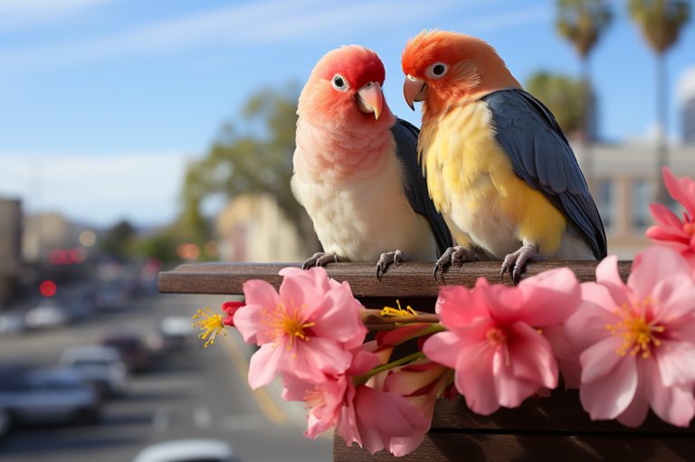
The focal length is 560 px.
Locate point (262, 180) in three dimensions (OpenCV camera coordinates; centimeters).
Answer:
(-292, -175, 1944)

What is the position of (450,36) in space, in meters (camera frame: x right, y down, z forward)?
(0.20, -0.39, 1.12)

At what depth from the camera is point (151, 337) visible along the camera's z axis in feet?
112

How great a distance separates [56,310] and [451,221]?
43844mm

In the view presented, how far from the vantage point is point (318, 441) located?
1950cm

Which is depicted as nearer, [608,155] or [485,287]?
[485,287]

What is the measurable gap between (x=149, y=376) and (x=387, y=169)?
2983cm

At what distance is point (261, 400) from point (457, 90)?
81.4ft

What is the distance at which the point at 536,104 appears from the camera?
3.99ft

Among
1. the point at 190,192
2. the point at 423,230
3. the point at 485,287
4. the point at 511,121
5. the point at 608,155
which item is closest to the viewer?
the point at 485,287

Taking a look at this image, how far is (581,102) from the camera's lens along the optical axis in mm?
21000

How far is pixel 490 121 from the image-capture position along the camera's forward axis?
1.10 m

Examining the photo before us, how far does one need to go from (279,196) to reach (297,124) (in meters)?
15.5

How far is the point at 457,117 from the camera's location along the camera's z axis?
1.12 m

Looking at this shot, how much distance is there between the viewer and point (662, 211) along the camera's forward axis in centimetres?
71

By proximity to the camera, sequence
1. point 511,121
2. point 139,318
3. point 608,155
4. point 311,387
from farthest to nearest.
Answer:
point 139,318 → point 608,155 → point 511,121 → point 311,387

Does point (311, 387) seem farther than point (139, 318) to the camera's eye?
No

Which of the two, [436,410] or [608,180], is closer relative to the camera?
[436,410]

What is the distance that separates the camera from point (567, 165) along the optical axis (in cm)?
115

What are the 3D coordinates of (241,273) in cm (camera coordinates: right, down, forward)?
(-19, 7, 99)

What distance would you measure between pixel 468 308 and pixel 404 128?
3.51 ft

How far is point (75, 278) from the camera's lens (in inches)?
2349

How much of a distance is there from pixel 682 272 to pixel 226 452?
13.4 metres
